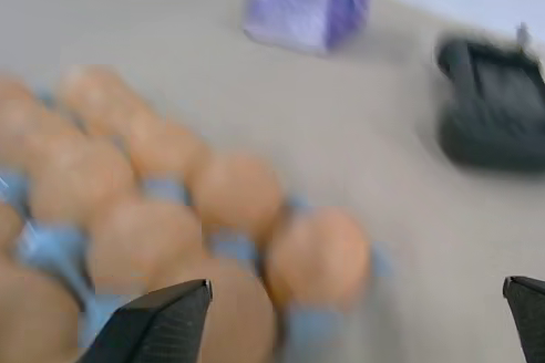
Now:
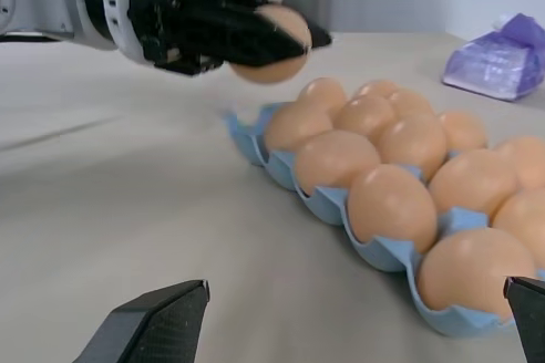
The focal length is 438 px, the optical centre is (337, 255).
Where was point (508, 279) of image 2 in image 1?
on the gripper
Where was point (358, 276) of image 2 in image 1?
out of view
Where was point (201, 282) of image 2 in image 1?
on the gripper
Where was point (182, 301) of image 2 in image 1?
on the gripper
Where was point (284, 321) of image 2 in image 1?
out of view
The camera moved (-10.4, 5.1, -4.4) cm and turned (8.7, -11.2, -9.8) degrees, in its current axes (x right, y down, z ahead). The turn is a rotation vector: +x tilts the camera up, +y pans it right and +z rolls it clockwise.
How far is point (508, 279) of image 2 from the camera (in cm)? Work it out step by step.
Same point in image 1: it moves with the camera, so can't triangulate
Depth ≈ 10.6 cm
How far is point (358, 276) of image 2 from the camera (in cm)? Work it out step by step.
Same point in image 1: out of view, so can't triangulate
Depth ≈ 22.2 cm
